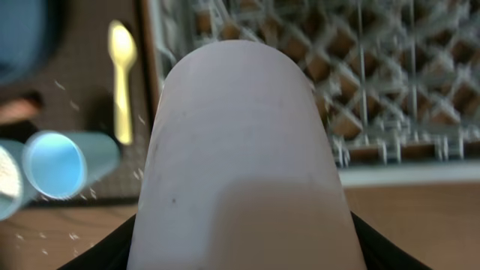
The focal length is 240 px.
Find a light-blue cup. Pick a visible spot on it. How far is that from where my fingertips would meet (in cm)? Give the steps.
Where the fingertips would meet: at (237, 223), depth ≈ 9.5 cm
Light-blue cup: at (69, 158), depth ≈ 31.0 cm
Ahead = object depth - fingertip depth = 31.0 - 9.5 = 21.5 cm
Right of the fingertips ≈ -21.6 cm
Down from the fingertips ≈ -0.3 cm
Straight-line distance = √(ahead² + right² + down²) = √(21.5² + (-21.6)² + (-0.3)²) = 30.5 cm
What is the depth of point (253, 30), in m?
0.300
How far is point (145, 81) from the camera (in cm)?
33.7
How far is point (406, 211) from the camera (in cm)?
30.8
